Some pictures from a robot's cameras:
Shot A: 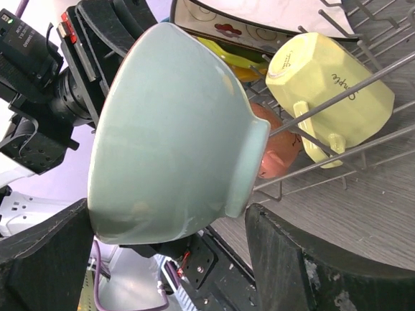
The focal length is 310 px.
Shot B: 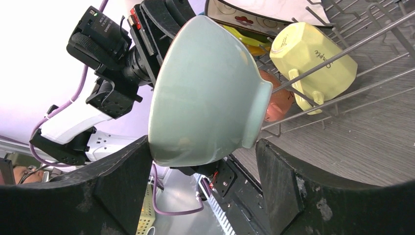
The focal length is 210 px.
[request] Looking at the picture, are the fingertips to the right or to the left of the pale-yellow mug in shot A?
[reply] left
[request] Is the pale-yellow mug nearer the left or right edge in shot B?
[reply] right
